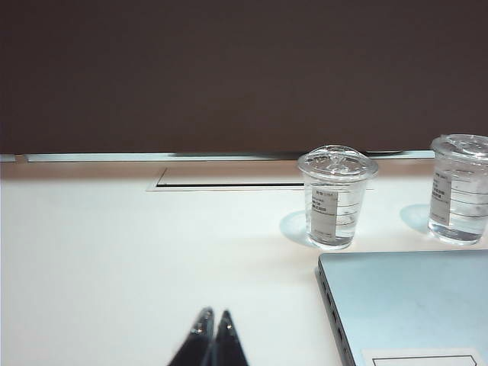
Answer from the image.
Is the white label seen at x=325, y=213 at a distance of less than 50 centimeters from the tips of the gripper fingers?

yes

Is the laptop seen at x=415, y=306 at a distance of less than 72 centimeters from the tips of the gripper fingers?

yes

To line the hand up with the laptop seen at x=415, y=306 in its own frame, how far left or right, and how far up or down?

right by 16.2 centimeters; down by 17.7 centimeters

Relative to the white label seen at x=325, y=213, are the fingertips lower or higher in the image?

lower

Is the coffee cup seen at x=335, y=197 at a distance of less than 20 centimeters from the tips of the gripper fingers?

no

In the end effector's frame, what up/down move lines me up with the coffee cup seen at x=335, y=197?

down by 12.7 centimeters

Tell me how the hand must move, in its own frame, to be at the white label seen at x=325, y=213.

right by 9.6 centimeters; down by 15.0 centimeters; forward by 27.9 centimeters

